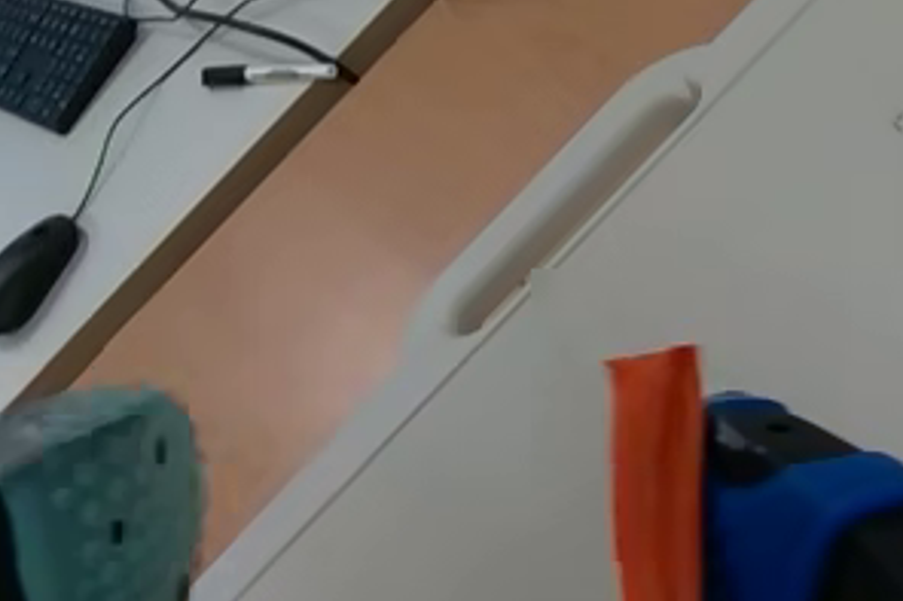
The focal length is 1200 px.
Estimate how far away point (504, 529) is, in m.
0.316
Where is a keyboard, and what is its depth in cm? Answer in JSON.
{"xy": [32, 56], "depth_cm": 105.5}
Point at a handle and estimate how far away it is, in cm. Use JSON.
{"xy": [657, 102], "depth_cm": 37.5}
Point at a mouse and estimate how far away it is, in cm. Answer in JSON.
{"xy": [25, 269], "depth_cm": 87.7}
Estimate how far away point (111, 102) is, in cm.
97.4
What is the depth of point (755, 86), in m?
0.347
